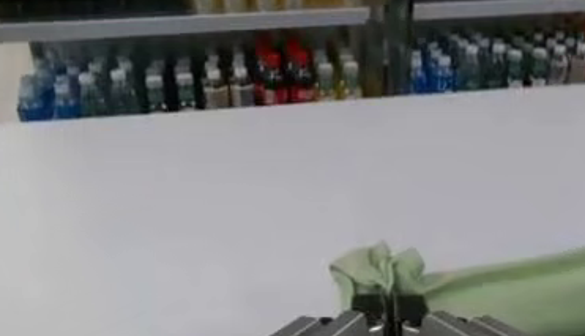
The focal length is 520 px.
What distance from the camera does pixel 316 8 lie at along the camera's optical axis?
129.4cm

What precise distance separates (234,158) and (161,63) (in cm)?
107.6

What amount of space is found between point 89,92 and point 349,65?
644mm

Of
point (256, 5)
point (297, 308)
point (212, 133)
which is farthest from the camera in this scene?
point (256, 5)

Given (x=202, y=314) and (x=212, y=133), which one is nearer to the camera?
(x=202, y=314)

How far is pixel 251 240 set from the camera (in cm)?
34.5

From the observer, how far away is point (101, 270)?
327 millimetres

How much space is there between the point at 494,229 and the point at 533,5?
1.220m

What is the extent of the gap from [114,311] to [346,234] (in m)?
0.145

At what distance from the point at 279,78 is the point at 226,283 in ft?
3.584

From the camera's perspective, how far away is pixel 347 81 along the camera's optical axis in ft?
4.546

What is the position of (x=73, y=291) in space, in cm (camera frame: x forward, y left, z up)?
(31.2, 12.4, -7.0)

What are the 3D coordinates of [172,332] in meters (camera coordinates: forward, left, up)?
(0.279, 0.062, -0.086)

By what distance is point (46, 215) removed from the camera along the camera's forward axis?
15.08 inches

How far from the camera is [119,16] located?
124.2 centimetres

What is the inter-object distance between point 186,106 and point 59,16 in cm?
34.0

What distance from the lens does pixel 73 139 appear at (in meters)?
0.490

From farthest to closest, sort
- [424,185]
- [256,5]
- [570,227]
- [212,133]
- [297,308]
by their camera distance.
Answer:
[256,5] > [212,133] > [424,185] > [570,227] > [297,308]

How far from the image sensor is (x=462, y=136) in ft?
1.526

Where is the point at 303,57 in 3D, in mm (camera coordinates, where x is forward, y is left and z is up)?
(1375, -33, 288)

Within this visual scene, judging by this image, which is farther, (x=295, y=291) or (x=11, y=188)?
(x=11, y=188)

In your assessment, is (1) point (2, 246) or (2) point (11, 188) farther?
(2) point (11, 188)

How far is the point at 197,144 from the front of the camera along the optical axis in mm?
472
